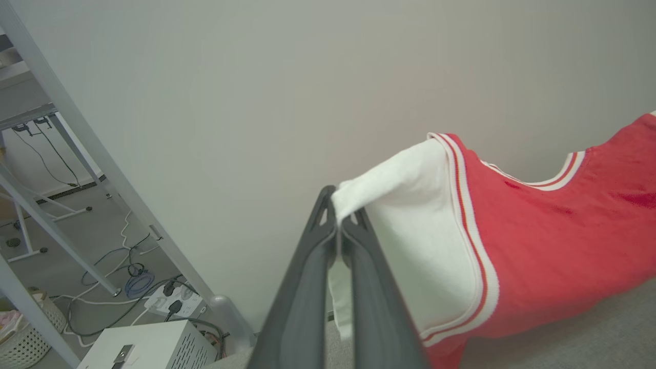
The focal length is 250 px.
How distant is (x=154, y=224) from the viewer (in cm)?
42.7

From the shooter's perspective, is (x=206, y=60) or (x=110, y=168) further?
(x=110, y=168)

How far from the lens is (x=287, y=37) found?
1.052ft

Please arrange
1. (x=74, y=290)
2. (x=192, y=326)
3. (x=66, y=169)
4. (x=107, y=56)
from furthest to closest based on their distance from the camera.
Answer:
(x=66, y=169) → (x=74, y=290) → (x=192, y=326) → (x=107, y=56)

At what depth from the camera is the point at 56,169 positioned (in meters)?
2.143

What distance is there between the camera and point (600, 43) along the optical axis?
0.377 m

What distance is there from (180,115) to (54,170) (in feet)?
9.474

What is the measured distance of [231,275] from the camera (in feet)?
1.660

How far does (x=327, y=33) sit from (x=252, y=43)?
9.8cm

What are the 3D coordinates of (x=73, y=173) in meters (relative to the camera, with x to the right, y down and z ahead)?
(-2.273, -0.025, 2.149)

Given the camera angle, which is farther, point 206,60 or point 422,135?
point 422,135

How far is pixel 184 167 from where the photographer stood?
0.386 meters

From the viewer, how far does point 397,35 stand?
0.336 meters

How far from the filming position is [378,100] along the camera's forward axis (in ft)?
1.232

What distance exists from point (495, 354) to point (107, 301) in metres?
1.291

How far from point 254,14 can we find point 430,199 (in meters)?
0.306

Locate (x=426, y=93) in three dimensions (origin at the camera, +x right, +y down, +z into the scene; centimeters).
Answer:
(15.1, -12.8, 37.9)
